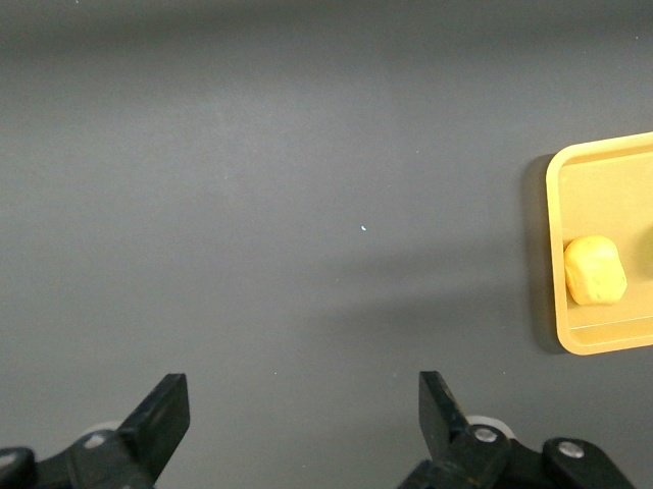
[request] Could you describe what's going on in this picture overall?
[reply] A plain dark grey surface fills most of the view, with a yellow tray cut off by the right edge. A smooth, rounded yellow object sits inside the tray. Two black gripper fingers reach in from the bottom of the frame.
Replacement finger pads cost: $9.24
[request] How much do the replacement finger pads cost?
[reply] The replacement finger pads cost $9.24.
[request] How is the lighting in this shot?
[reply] The lighting is fairly dim and soft, with shadows falling on the grey surface.
[request] Where along the depth axis is the tray at pixel x=570, y=173, counting from the camera (mm)? No need to be exact. Digits only.
[reply] 491
[request] Please give distance of the spot at x=404, y=254 from the tray at pixel x=570, y=173. Measure in mm. No need to be exact. Digits only.
[reply] 230
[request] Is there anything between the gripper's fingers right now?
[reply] No, nothing is being held
[request] Range to the spot at x=404, y=254 (mm)? No need to be exact. Digits only.
[reply] 507
[request] how far away is the spot at x=535, y=74 from the camera in this shot
Measure in mm. No need to be exact. Digits only.
[reply] 474
